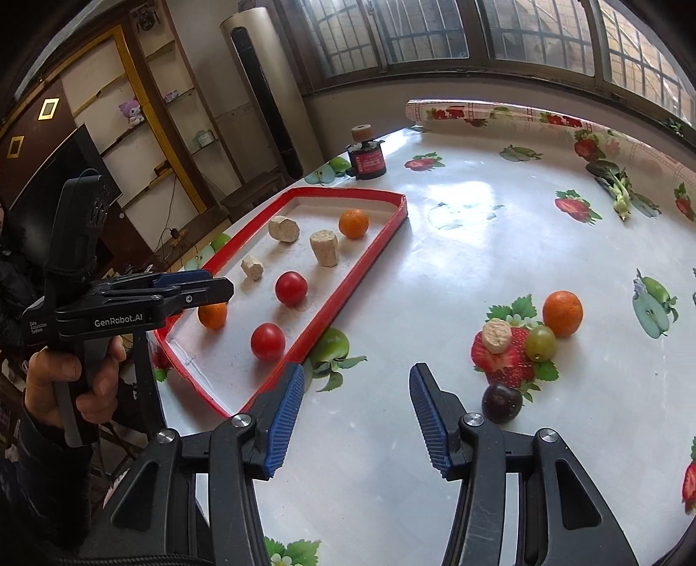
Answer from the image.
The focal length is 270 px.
The camera is separated from the point at x=550, y=147 by 14.6 inches.
The distance between the lens and the point at x=509, y=352 is 7.0 inches.
The distance from the point at x=295, y=438 to the point at x=550, y=147 is 25.1 inches.
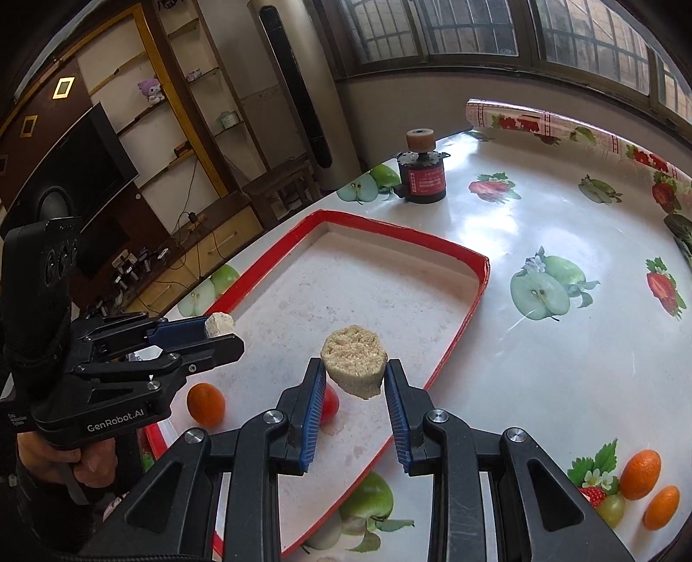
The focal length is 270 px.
The camera is separated from the point at x=187, y=273 by 58.7 inches.
The distance between the lens and the point at x=393, y=205 is 12.9 inches.
The distance from the point at x=212, y=212 to the point at x=285, y=202 is 21.5 inches.
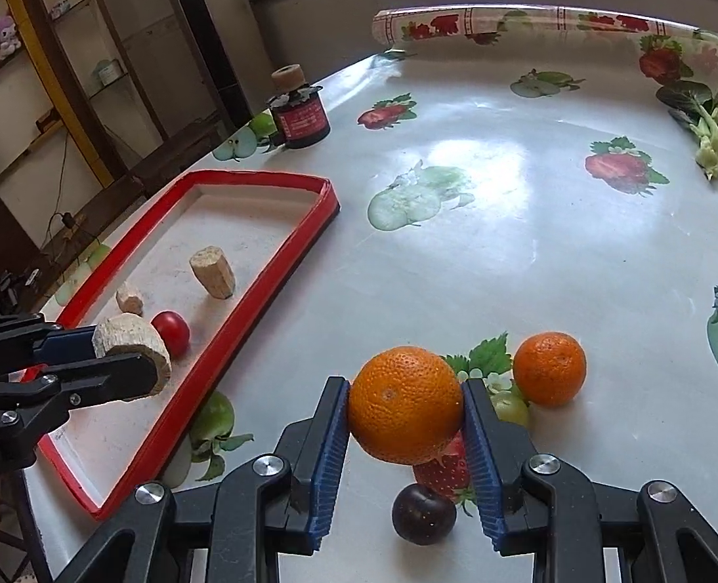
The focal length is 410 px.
The camera is separated from the point at x=125, y=102 by 64.5 inches.
The distance between the lens and the point at x=701, y=50 is 11.5 inches.
The distance from the point at x=364, y=101 to the point at x=409, y=35 is 5.2 inches.
